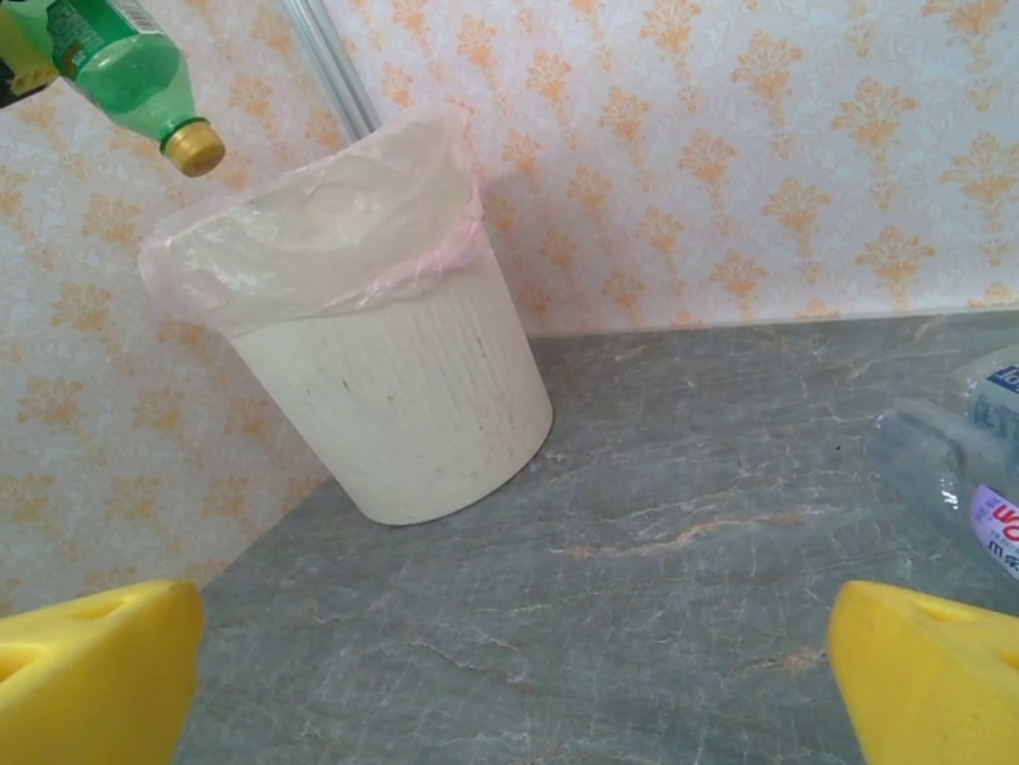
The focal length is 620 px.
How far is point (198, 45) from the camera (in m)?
0.687
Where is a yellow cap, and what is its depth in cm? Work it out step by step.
Pixel: (196, 150)
Opposite edges: (177, 167), (214, 130)
Apparent size = √((214 − 177)² + (167 − 130)²) = 52 px
Real size ≈ 3.1 cm
Distance from the camera = focal length × real size / apparent size = 620 × 3.1 / 52 = 37.0 cm
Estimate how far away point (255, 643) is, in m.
0.504
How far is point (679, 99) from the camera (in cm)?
57.7
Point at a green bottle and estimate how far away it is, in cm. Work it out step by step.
Pixel: (115, 54)
Opposite edges: (94, 103), (167, 38)
Apparent size = √((167 − 94)² + (103 − 38)²) = 98 px
Real size ≈ 5.4 cm
Distance from the camera = focal length × real size / apparent size = 620 × 5.4 / 98 = 34.2 cm
